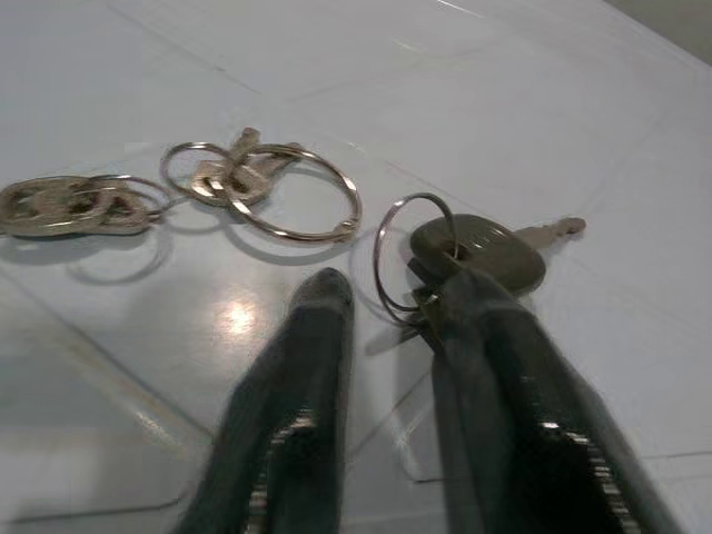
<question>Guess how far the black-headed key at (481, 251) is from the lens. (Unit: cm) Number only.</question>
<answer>13</answer>
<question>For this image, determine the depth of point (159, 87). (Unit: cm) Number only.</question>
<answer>16</answer>
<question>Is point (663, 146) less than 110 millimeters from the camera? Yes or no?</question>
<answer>No</answer>
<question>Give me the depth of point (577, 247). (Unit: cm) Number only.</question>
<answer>15</answer>
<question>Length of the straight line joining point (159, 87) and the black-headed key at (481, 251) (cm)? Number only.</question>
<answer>12</answer>
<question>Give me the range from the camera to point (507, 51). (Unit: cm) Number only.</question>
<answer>27</answer>
